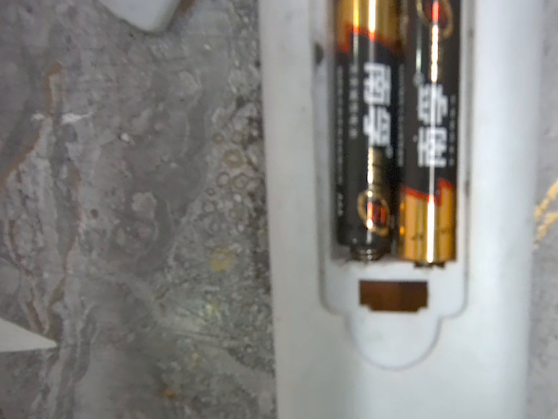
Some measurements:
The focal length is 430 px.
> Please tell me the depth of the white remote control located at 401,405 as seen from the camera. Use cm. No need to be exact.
Approx. 7 centimeters.
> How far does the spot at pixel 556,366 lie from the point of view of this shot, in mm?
Approx. 76 millimeters.
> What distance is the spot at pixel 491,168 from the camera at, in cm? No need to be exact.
Approx. 6 centimeters.
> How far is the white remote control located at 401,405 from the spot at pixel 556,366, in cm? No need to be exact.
Approx. 4 centimeters.
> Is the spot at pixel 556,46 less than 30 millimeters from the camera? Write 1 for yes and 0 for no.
0
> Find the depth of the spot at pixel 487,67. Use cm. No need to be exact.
Approx. 6 centimeters.
